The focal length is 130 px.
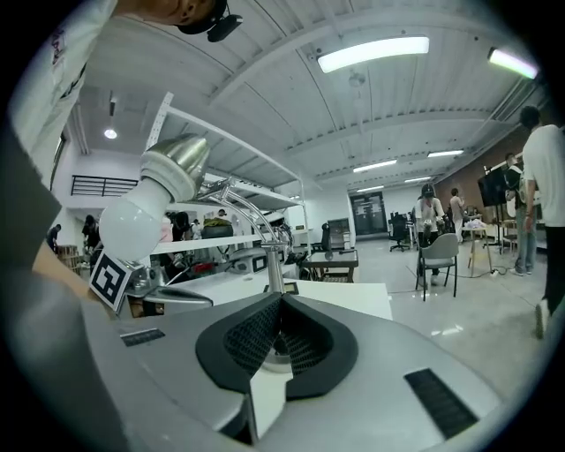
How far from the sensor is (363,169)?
10.167ft

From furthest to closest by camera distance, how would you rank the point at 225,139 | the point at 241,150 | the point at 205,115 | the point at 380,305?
the point at 205,115 > the point at 241,150 > the point at 225,139 > the point at 380,305

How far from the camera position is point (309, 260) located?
1541 millimetres

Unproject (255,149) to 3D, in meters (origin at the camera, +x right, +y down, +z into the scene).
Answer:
(-0.268, -0.755, 1.204)

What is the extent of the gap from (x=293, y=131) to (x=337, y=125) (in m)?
0.864

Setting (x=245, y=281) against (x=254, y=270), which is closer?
(x=245, y=281)

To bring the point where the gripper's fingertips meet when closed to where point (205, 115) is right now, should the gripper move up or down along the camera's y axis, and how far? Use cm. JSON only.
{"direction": "up", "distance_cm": 173.7}

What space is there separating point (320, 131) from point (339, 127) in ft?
1.286

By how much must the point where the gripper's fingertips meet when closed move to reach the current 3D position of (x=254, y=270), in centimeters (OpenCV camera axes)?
(-26.6, 39.1, 114.5)

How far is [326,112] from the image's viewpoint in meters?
1.771

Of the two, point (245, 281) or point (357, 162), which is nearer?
point (245, 281)

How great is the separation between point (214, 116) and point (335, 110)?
196.7cm

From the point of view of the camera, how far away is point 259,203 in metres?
1.670

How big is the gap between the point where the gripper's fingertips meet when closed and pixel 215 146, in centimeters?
133.7

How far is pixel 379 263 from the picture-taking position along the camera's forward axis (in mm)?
2662

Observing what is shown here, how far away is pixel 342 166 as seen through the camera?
3888mm

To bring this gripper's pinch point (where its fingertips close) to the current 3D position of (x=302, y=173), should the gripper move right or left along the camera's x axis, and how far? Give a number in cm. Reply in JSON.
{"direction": "right", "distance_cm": 65.0}

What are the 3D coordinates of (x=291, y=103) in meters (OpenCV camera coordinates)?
(0.139, -1.837, 1.587)

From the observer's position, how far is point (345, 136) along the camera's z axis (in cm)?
214.5

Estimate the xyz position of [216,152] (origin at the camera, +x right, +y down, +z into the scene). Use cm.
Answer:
(-63.5, -70.8, 111.3)

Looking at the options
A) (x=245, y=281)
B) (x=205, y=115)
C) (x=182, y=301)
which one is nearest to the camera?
(x=182, y=301)

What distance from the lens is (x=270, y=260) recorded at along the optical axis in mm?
237

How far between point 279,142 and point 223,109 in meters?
1.319

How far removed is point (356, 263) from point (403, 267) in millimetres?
1933

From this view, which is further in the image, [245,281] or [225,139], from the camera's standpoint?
[225,139]

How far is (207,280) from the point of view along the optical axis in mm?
1047

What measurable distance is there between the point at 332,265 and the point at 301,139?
8.284 ft
